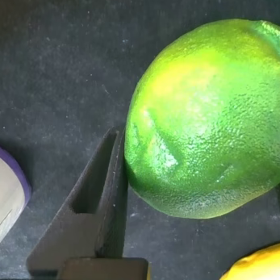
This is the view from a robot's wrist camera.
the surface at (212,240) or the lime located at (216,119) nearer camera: the lime located at (216,119)
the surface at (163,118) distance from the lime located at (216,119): 2 cm
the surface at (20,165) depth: 17 cm
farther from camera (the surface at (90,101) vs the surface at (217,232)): the surface at (217,232)
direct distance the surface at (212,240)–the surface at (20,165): 13 cm
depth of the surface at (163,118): 9 cm
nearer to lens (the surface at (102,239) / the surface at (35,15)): the surface at (102,239)
